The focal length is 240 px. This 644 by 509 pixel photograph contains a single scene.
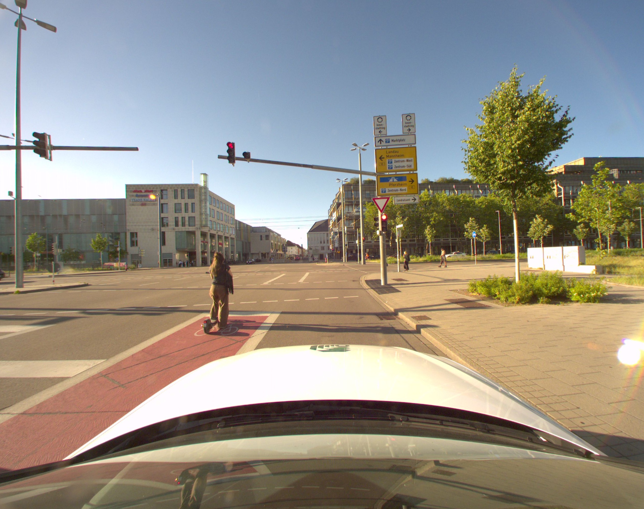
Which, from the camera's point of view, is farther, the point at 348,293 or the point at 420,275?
the point at 420,275

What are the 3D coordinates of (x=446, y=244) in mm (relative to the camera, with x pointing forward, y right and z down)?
(68395, 34145, -2379)

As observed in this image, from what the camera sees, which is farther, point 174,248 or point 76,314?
point 174,248

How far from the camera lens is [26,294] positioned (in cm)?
1036

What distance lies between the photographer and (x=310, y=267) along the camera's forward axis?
26.1 metres

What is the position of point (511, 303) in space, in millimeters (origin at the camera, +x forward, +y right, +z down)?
(6162, 4729, 1277)

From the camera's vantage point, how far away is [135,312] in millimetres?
6596

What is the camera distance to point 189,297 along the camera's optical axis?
902cm

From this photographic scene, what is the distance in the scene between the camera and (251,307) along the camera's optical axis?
6997 millimetres

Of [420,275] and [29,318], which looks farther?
[420,275]

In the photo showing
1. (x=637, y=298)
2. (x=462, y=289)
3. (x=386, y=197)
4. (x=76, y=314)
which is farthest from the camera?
(x=386, y=197)

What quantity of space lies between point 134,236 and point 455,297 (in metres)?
74.9

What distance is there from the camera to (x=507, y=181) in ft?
23.7

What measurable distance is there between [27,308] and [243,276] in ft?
35.5

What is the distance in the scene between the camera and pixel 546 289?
6399 millimetres

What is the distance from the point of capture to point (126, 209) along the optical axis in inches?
2372

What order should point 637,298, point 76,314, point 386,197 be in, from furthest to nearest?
point 386,197, point 76,314, point 637,298

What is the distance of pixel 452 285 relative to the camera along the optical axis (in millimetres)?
9557

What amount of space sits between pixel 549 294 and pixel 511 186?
10.6 feet

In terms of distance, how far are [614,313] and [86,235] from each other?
3360 inches

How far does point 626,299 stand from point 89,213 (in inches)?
3384

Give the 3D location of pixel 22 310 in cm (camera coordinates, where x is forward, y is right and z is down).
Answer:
(710, -895, 166)

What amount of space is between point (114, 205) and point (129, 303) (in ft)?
235
